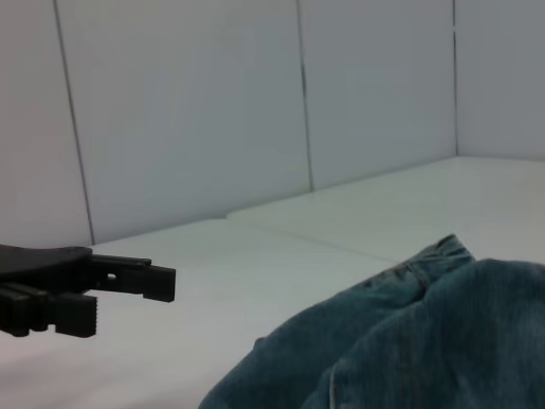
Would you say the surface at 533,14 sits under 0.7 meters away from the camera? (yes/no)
no
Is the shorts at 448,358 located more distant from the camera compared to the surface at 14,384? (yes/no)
no
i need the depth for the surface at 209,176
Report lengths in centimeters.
100.2 centimeters
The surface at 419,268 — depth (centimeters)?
41.3 centimeters
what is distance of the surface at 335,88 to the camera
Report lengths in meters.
1.109 meters
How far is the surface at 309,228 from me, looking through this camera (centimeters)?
87.7 centimeters
